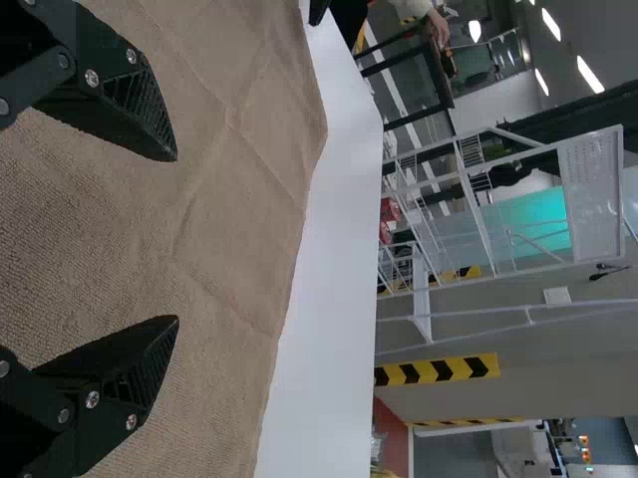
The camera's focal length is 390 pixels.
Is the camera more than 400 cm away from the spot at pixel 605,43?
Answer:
yes
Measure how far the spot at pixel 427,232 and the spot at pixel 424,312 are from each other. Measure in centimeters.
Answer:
46.3
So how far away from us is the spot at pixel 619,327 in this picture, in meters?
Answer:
1.882
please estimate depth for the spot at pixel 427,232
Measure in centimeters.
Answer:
217.7
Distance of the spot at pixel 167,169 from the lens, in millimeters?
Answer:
333
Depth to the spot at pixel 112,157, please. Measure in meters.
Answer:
0.289
